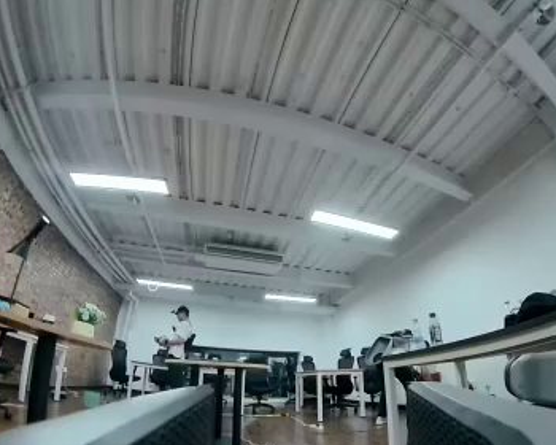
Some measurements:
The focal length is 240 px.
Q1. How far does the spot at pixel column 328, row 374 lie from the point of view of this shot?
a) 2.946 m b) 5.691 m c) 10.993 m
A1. a)

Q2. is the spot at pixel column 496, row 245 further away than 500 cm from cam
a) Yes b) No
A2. b)

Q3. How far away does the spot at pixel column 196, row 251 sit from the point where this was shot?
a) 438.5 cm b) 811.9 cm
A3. a)

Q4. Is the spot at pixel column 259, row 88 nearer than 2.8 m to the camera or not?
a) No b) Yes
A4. b)

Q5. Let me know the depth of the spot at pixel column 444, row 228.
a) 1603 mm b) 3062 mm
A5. b)

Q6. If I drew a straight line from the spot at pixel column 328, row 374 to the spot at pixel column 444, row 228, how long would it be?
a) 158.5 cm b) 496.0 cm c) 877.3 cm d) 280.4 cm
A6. d)

